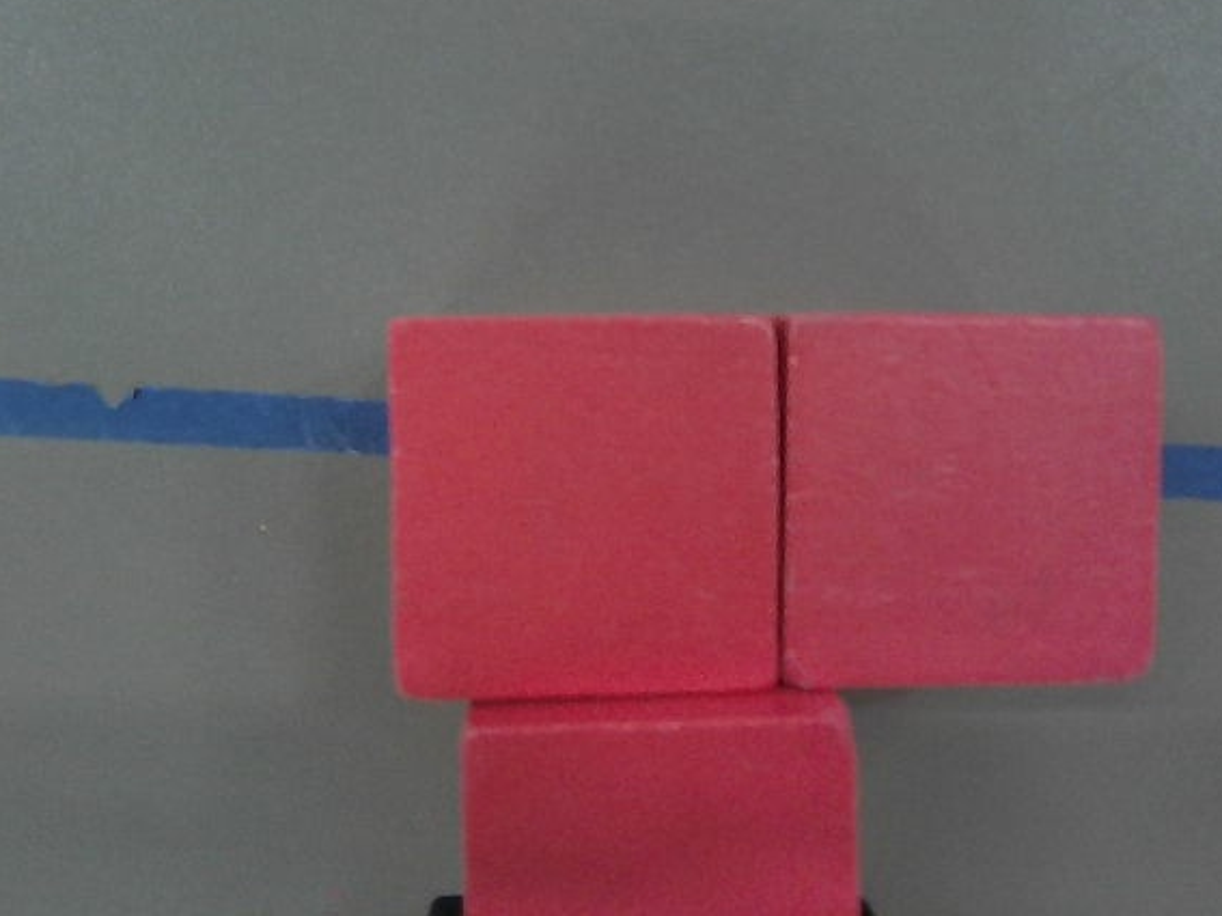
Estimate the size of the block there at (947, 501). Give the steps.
Physical span ≈ 5.1 cm
Edges: (787, 500), (1155, 504)
Span in the image = sqrt((1155 - 787)^2 + (504 - 500)^2) = 368 px
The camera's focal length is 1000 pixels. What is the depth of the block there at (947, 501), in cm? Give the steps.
Depth = focal length * physical span / span in the image = 1000 * 5.1 / 368 = 13.9 cm
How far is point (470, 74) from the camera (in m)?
0.18
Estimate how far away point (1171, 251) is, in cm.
18.4
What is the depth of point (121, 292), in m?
0.17
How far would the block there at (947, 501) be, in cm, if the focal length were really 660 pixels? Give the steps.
Depth = focal length * physical span / span in the image = 660 * 5.1 / 368 = 9.1 cm
